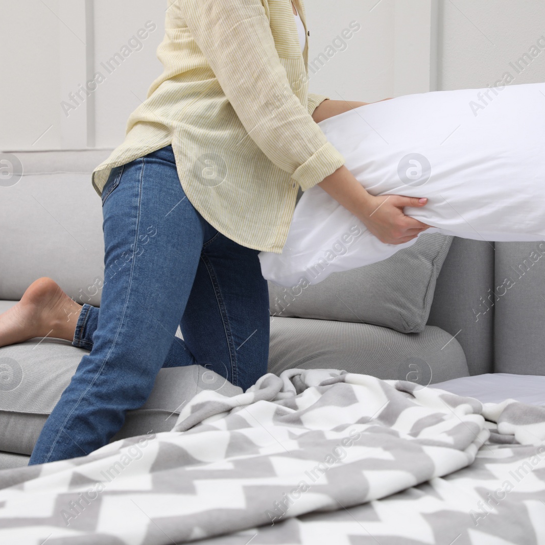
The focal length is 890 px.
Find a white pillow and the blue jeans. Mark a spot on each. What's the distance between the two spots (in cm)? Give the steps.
White pillow: pixel (458, 174), depth ~ 160.4 cm
Blue jeans: pixel (154, 307), depth ~ 156.0 cm
Gap across the image ~ 59.2 cm
Depth gap = 160.4 - 156.0 = 4.4 cm
Distance = sqrt(gap across the image**2 + depth gap**2) = sqrt(59.2**2 + 4.4**2) = 59.4 cm
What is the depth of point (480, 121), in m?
1.627
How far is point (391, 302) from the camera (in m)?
2.159
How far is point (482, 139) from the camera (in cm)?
160.1
